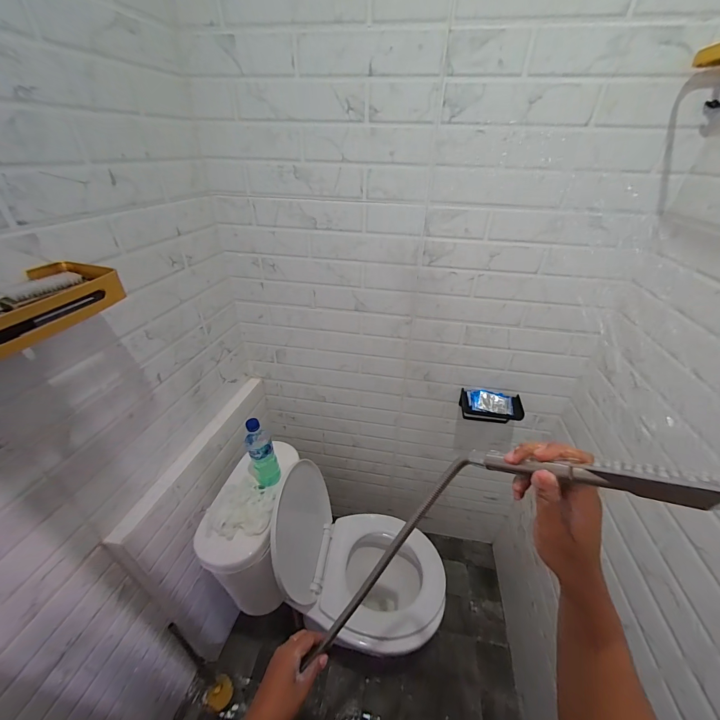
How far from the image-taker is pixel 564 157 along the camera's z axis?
65.7 cm

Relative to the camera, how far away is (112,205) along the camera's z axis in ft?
1.920

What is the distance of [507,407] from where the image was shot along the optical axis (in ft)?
3.103

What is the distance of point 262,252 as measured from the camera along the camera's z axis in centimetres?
89.2

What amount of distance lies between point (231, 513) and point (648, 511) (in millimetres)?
920

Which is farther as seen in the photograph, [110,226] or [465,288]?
[465,288]

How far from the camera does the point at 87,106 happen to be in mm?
522

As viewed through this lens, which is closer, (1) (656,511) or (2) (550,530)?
(2) (550,530)

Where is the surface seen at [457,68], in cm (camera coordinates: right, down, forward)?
(19.0, -57.1, 61.1)

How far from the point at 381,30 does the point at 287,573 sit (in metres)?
1.301

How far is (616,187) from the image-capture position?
668 millimetres

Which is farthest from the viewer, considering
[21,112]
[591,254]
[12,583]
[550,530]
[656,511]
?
[591,254]

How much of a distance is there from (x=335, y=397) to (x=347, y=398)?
0.139ft

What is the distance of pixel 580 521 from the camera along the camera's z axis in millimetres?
271

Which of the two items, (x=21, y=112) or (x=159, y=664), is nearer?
(x=21, y=112)

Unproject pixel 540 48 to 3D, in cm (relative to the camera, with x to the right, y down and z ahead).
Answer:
(33.3, -57.6, 57.8)

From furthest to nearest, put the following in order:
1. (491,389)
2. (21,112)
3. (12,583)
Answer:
(491,389)
(12,583)
(21,112)

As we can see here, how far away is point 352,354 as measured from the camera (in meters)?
1.042

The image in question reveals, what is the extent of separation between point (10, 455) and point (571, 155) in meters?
1.163

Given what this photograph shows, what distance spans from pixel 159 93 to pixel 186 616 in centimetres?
135.3

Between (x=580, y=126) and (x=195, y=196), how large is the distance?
87.4cm

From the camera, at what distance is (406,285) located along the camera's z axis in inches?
34.05

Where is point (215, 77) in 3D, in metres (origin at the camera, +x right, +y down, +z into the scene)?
(-0.312, -0.611, 0.675)
